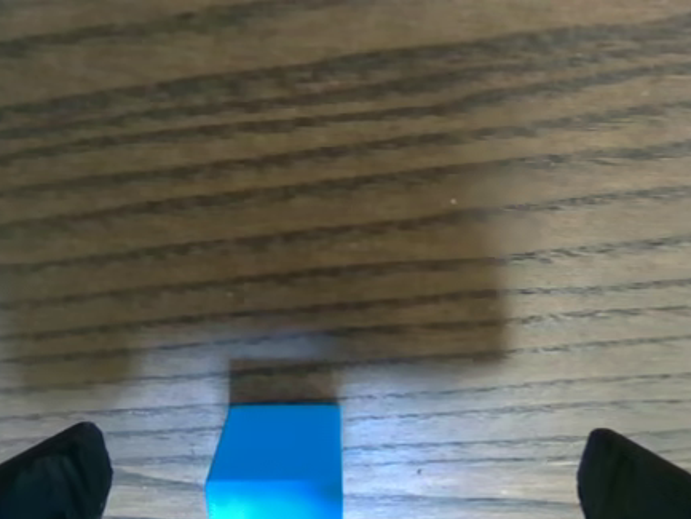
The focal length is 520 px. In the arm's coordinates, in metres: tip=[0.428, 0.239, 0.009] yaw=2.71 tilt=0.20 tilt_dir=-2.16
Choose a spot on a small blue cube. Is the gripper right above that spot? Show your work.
Small blue cube: at (276, 489)
Spot straight below the gripper: (341, 443)
Gap right in the image ≈ -0.011 m
Gap up in the image ≈ -0.004 m
Image right, in the arm's axes = (cos(yaw), sin(yaw)) = (cos(2.71), sin(2.71)) = (-0.908, 0.418)
Image up, in the arm's axes = (-sin(yaw), cos(yaw)) = (-0.418, -0.908)
Move = gap right × image right + gap up × image up = -0.011 × (-0.908, 0.418) + (-0.004) × (-0.418, -0.908) = (0.012, -0.001) m
New position = tip + move = (0.428, 0.239) + (0.012, -0.001) = (0.440, 0.238) m
Distance to move = √(0.012² + (-0.001)²) = 0.012 m
Lined up (within 0.02 m)? 0.012 < 0.02, so yes
